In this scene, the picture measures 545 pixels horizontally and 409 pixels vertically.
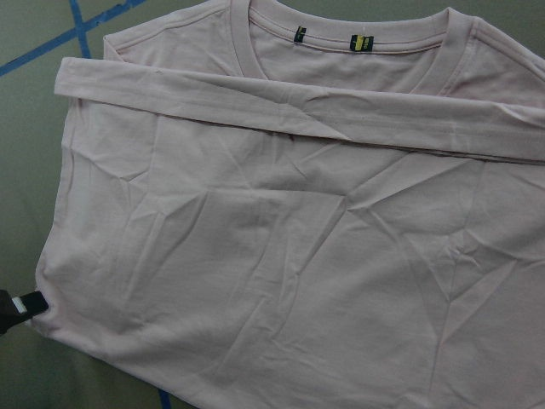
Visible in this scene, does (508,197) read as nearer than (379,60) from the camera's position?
Yes

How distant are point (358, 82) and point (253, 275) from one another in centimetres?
17.9

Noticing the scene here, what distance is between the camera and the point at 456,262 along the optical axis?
0.285m

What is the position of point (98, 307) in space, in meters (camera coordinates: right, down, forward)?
(-0.169, 0.101, 0.381)

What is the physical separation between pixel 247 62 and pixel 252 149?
2.90 inches

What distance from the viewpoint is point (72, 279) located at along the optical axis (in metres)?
0.390

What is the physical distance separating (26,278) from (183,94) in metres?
0.262

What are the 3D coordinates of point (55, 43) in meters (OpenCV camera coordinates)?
(-0.221, -0.163, 0.399)

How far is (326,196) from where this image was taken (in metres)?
0.315

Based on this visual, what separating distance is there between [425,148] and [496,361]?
15.9 cm

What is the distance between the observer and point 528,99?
0.269m

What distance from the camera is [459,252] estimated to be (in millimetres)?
285

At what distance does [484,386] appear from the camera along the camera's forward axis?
0.280 metres

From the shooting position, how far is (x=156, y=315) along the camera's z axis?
0.364 metres

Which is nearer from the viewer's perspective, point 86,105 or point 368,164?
point 368,164

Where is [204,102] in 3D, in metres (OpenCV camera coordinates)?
(-0.060, -0.088, 0.345)

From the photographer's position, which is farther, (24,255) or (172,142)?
(24,255)

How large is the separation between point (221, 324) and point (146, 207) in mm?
127

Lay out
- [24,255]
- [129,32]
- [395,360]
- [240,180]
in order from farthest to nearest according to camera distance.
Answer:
[24,255], [129,32], [240,180], [395,360]

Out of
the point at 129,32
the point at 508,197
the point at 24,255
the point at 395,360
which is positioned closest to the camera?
the point at 508,197

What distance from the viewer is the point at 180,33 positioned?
35.1 centimetres

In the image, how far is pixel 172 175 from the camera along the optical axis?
35.8cm

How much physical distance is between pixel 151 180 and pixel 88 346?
0.173m
